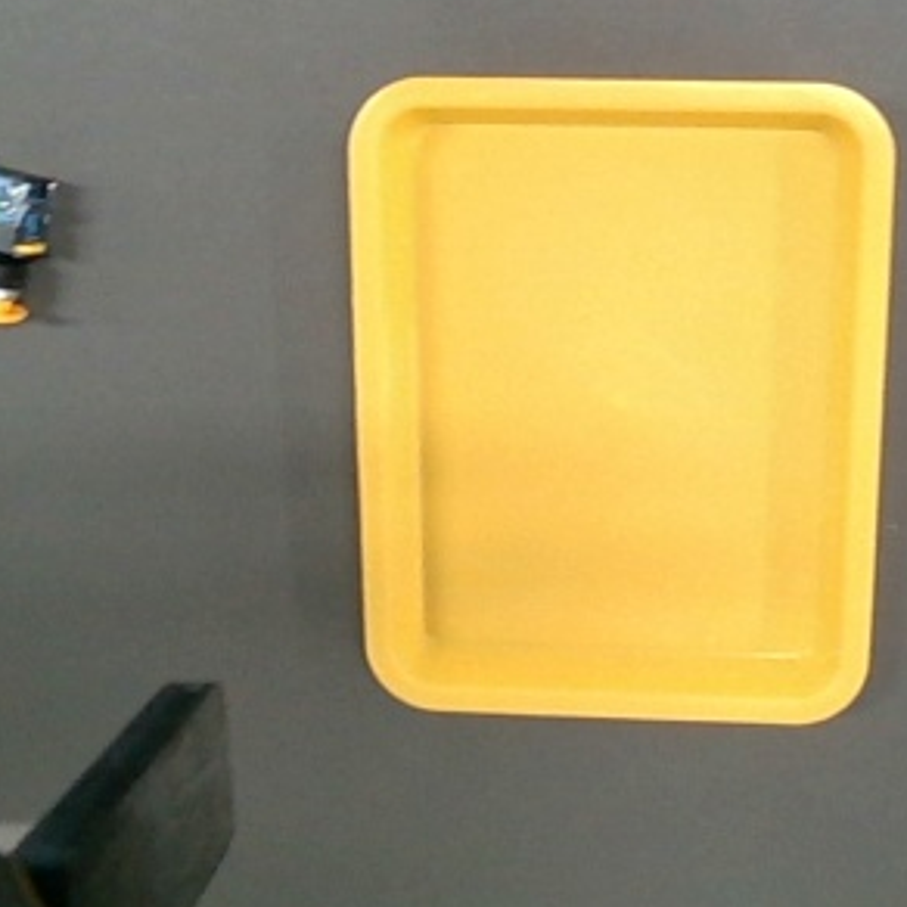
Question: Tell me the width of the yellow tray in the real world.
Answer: 26.8 centimetres

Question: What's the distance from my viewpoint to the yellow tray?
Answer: 63.5 centimetres

